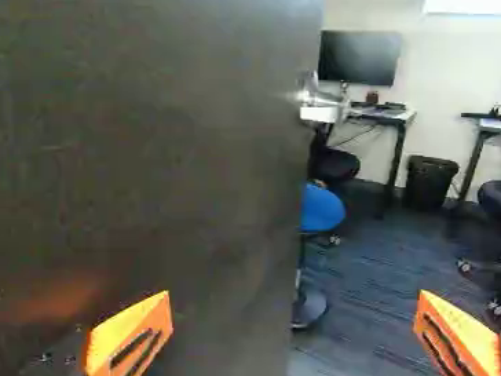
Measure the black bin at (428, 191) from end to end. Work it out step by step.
Physical size ~ 40.6 cm
Edges: (426, 210), (434, 159)
Size in the image = sqrt((434 - 426)**2 + (210 - 159)**2) = 52 px
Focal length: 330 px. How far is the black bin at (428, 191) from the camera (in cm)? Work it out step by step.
Distance = focal length * physical size / size in the image = 330 * 40.6 / 52 = 257.7 cm
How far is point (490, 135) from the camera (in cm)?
241.5
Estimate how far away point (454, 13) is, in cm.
229.0
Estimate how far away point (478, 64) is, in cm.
234.6
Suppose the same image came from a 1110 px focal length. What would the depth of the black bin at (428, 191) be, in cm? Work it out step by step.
Distance = focal length * physical size / size in the image = 1110 * 40.6 / 52 = 866.7 cm
